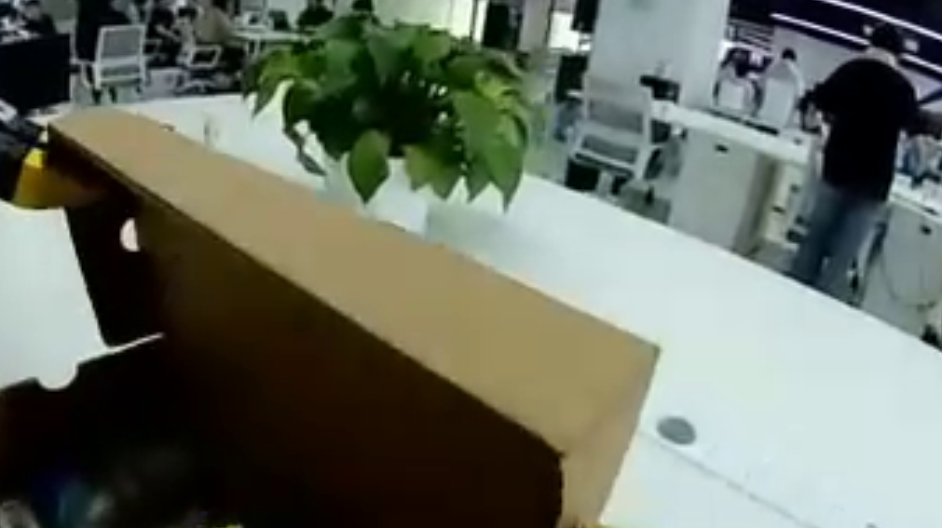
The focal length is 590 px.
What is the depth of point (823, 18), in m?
4.667
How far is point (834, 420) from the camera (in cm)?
49.4
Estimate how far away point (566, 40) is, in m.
5.585
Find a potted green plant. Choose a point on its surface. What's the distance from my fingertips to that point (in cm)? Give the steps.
Where the fingertips would meet: at (456, 518), depth ≈ 12.8 cm
Potted green plant: at (409, 107), depth ≈ 65.0 cm
Ahead = object depth − fingertip depth = 65.0 − 12.8 = 52.2 cm
Right of the fingertips ≈ -0.9 cm
Down from the fingertips ≈ -24.9 cm
Distance = √(ahead² + right² + down²) = √(52.2² + (-0.9)² + (-24.9)²) = 57.8 cm
